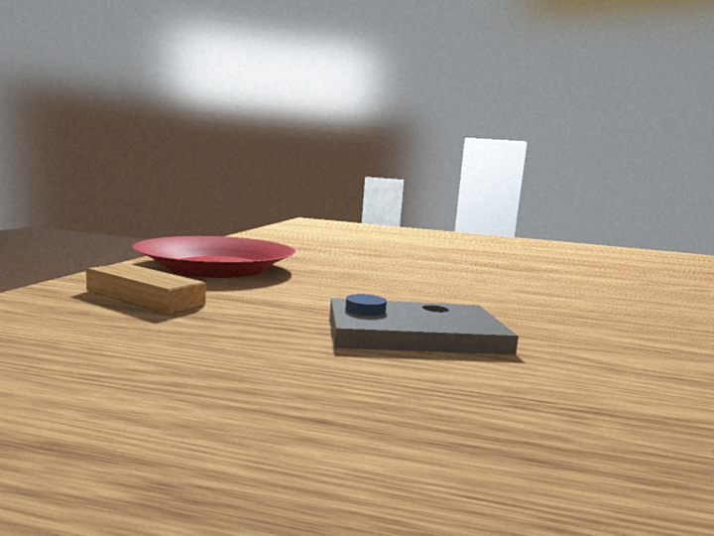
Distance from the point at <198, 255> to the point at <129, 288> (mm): 185
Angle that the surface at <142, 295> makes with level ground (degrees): 90
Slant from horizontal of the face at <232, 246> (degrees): 29
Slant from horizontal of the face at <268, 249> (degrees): 30
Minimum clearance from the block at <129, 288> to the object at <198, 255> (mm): 28
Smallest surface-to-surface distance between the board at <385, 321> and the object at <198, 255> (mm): 106
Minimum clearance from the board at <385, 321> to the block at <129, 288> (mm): 92
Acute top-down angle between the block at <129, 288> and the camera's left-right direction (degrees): 30
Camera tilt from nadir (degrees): 79
